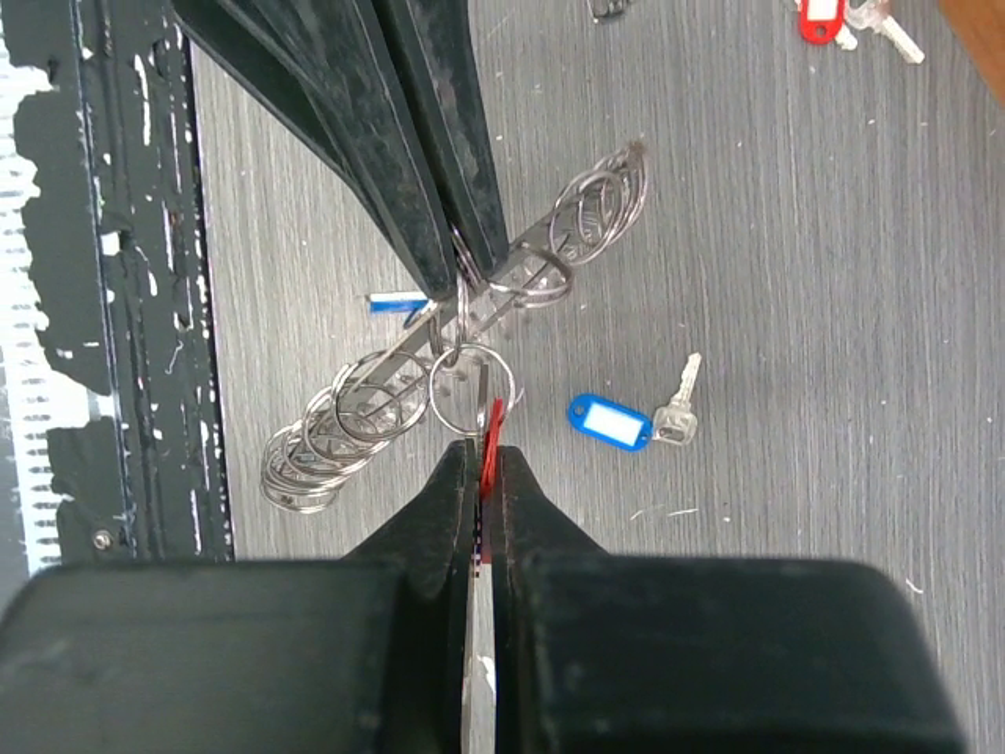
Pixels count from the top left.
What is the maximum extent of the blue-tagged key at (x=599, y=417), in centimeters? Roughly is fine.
5 cm

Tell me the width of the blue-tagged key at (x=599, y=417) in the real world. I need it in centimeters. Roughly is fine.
2 cm

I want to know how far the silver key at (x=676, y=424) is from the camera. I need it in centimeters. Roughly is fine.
35 cm

